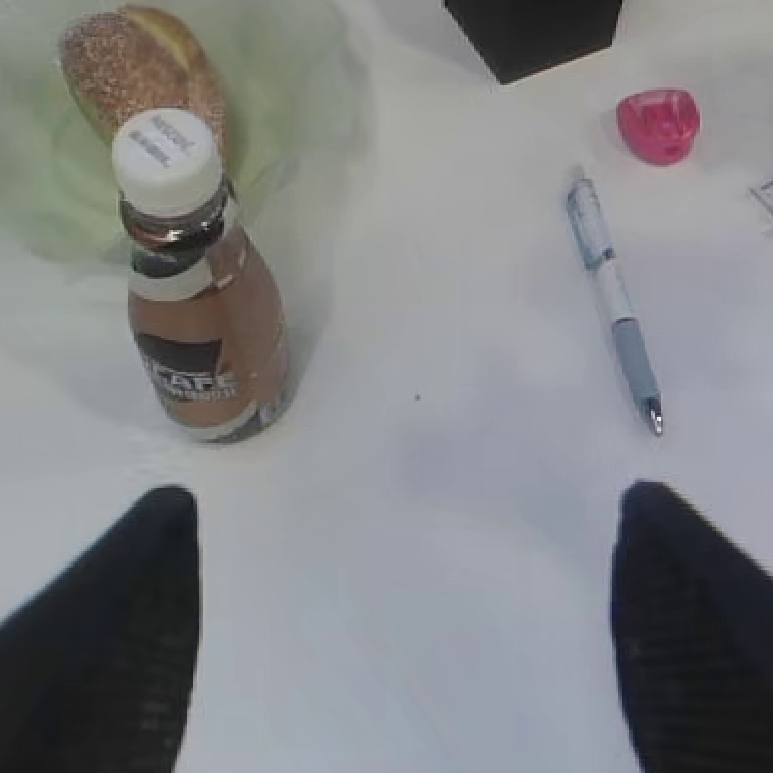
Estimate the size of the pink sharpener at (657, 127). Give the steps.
Real size ~ 3.9 cm
Opposite edges: (619, 127), (698, 127)
Apparent size = 698 - 619 = 79 px
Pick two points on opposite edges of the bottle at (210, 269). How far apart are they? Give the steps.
Real size ~ 4.6 cm
Opposite edges: (131, 296), (256, 254)
Apparent size = sqrt((256 - 131)**2 + (296 - 254)**2) = 132 px
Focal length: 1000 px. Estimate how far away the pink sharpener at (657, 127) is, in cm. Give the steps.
Distance from the camera = focal length * real size / apparent size = 1000 * 3.9 / 79 = 49.4 cm
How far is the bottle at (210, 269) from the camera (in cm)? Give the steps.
Distance from the camera = focal length * real size / apparent size = 1000 * 4.6 / 132 = 34.8 cm
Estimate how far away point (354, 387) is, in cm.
44.6
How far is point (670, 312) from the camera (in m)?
0.469
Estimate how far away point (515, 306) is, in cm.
47.0
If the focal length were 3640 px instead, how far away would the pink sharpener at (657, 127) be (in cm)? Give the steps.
Distance from the camera = focal length * real size / apparent size = 3640 * 3.9 / 79 = 179.7 cm
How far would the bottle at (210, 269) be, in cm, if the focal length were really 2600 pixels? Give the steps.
Distance from the camera = focal length * real size / apparent size = 2600 * 4.6 / 132 = 90.6 cm
